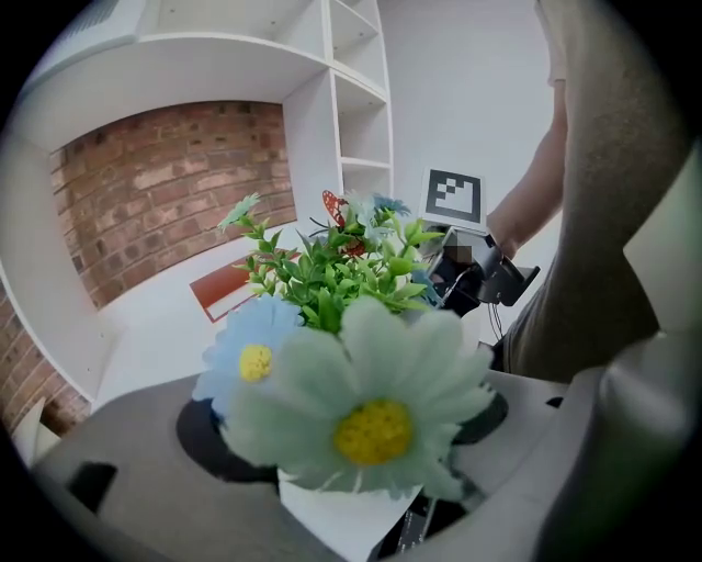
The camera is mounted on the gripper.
- How much further from the camera does point (x=239, y=293) appear to be than point (x=480, y=274) (centimetres)? No need to be exact.
- 16 centimetres
- Guess how far point (x=440, y=272) is from the lens. (Unit: centimetres) No need to be exact.
- 15 centimetres
- If you measured straight from point (x=480, y=274) to point (x=440, y=272) with a ruler, what would you get (centimetres)? No need to be exact.
- 4 centimetres
- How much distance separates the camera from point (x=272, y=214) (centimetres)? No need to be exact.
- 57 centimetres
